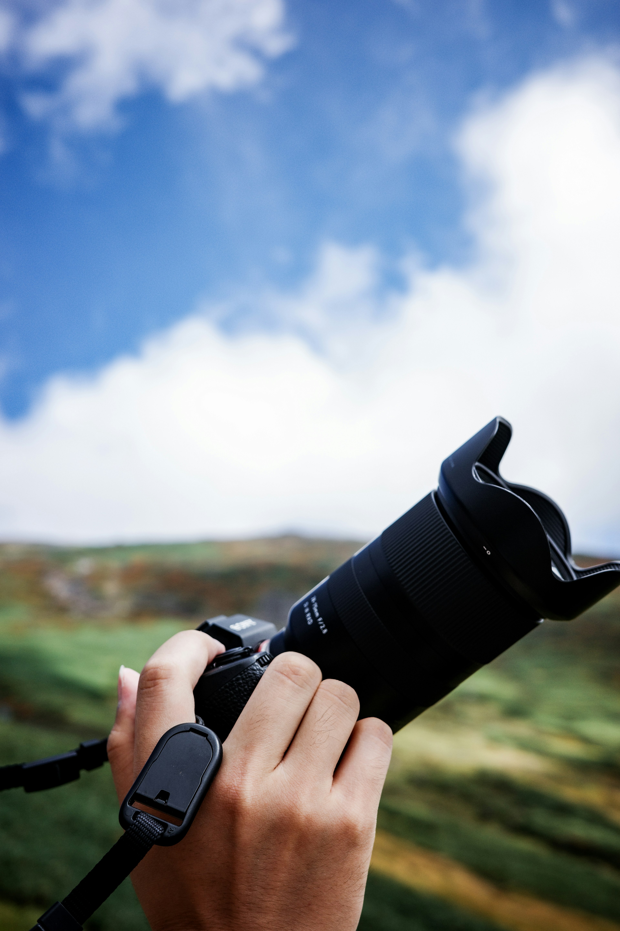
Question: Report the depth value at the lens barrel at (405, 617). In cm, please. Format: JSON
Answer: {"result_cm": 32.7}

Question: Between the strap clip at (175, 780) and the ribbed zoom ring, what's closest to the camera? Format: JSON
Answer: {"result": "strap clip"}

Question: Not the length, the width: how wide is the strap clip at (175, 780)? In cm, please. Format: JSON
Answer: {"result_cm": 2.3}

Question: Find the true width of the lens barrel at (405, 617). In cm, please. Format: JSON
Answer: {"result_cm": 7.7}

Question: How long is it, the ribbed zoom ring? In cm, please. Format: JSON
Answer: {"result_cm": 7.2}

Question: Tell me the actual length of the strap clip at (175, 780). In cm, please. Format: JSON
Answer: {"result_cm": 4.4}

